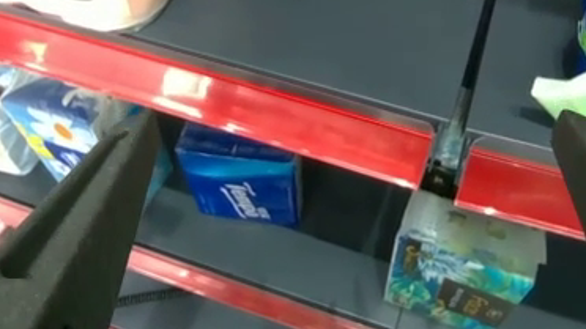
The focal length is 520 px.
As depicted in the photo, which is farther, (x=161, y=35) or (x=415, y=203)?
(x=415, y=203)

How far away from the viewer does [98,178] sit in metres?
0.102

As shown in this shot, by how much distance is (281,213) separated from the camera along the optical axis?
2.376 feet

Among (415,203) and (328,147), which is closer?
(328,147)

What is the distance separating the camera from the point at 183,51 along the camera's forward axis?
0.358 metres

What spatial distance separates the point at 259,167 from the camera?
25.05 inches

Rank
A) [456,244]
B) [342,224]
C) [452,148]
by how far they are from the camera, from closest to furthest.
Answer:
[452,148]
[456,244]
[342,224]

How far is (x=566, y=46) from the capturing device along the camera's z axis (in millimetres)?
349

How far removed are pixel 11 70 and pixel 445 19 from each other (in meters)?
0.695

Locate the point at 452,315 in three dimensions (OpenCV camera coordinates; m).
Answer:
(0.194, 0.182, 0.628)

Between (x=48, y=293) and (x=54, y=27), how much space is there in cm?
34.7

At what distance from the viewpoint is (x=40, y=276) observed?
0.081 metres

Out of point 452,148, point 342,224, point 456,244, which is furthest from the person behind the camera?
point 342,224

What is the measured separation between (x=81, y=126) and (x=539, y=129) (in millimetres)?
504

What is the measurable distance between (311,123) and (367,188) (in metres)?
0.448

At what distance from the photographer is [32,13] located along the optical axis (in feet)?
1.233

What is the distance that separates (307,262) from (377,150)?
416mm

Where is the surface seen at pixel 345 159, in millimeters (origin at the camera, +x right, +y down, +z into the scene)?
(35, -3, 339)

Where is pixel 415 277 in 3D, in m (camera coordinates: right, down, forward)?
(0.137, 0.126, 0.579)

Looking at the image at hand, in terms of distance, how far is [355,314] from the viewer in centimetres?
67.8

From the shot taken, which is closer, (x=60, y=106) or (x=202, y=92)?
(x=202, y=92)

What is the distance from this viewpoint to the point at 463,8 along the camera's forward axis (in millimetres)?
373

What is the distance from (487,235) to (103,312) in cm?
46.3
